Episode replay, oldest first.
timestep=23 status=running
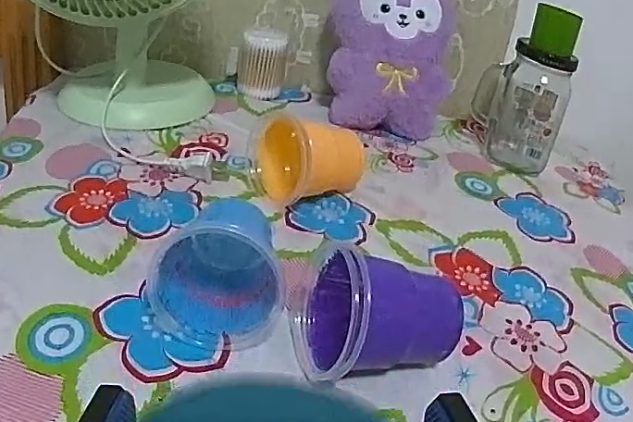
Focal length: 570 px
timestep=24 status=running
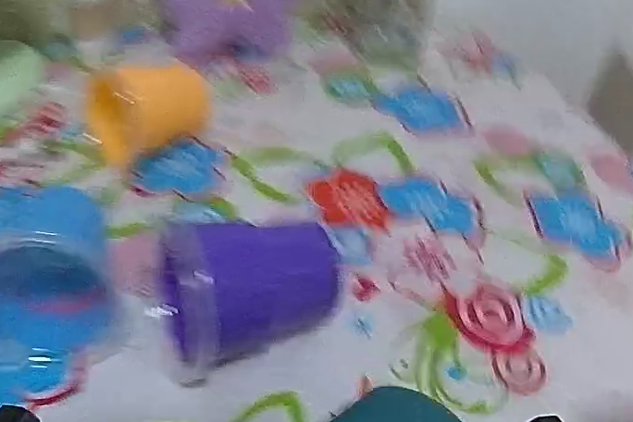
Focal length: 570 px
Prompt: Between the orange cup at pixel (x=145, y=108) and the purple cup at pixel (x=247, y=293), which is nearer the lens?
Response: The purple cup.

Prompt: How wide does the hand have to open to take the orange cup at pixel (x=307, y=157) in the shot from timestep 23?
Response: 6 cm.

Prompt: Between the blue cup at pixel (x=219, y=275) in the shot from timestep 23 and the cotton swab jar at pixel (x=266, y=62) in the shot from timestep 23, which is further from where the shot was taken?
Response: The cotton swab jar.

